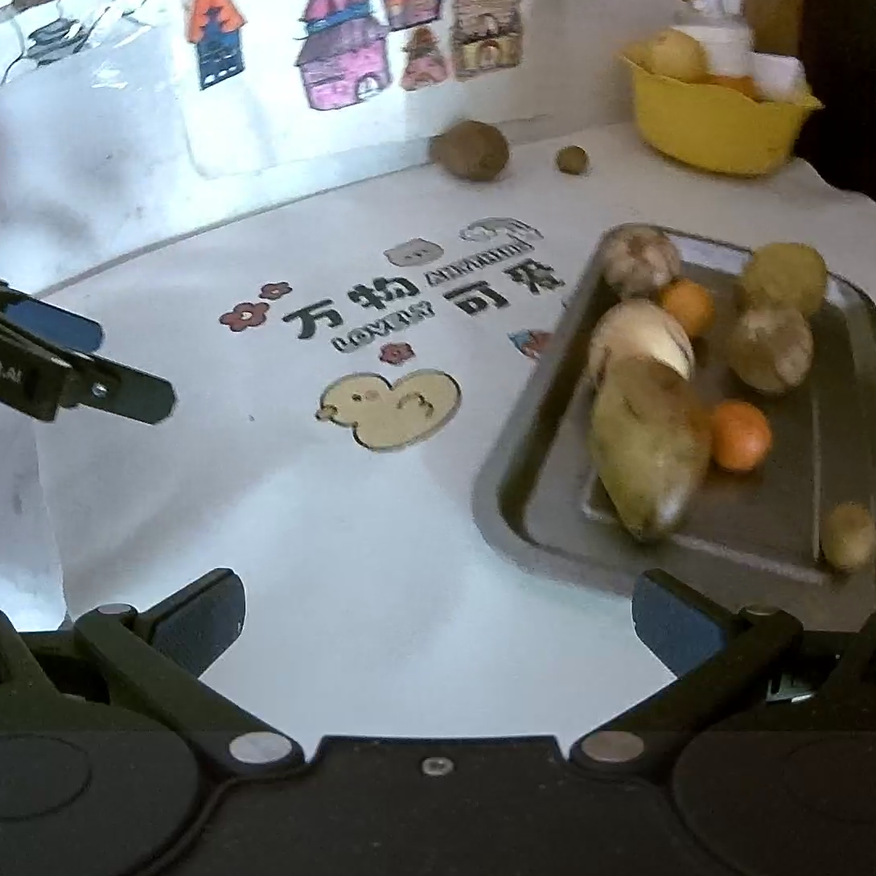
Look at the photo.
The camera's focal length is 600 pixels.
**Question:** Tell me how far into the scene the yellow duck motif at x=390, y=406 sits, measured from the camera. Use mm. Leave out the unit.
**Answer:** 301

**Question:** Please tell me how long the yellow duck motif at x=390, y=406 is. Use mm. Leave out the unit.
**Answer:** 71

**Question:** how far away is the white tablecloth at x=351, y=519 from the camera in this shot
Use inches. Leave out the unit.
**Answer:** 10.0

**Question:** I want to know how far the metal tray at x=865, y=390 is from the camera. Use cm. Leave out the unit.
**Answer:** 28.9

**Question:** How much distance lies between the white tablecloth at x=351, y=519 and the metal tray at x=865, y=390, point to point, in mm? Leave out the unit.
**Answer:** 298

